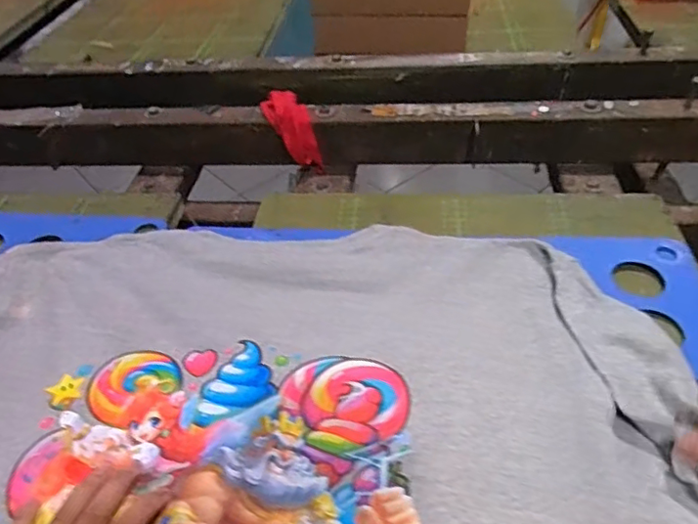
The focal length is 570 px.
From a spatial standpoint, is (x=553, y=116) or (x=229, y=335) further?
(x=553, y=116)

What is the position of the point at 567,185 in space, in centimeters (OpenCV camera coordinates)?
(23.2, -8.1, 60.1)

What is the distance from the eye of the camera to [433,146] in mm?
627

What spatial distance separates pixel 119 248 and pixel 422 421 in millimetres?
324

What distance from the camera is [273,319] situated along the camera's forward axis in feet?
1.482

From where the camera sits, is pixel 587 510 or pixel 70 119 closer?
pixel 587 510

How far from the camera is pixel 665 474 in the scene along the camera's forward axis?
340 mm

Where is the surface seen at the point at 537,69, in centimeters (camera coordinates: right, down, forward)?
(23.1, -23.6, 69.7)

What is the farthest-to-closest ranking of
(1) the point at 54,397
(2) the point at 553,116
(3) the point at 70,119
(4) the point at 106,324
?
(3) the point at 70,119, (2) the point at 553,116, (4) the point at 106,324, (1) the point at 54,397

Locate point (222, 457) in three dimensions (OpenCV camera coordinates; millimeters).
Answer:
(-83, 128, 372)

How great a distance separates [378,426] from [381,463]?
27 mm

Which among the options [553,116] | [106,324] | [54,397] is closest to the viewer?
[54,397]

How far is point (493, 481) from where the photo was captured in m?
0.340

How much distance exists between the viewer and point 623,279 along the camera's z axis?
0.463 metres

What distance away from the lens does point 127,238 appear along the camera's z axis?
54.8 cm

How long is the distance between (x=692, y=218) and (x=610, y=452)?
36.7cm

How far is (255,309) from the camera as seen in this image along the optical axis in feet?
1.507

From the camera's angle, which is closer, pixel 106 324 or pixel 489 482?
pixel 489 482

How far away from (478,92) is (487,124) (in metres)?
0.147

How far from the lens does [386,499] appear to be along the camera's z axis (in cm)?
33.8

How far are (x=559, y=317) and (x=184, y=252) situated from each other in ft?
1.048

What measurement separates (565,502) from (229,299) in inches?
11.26

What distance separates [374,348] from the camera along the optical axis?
16.89 inches
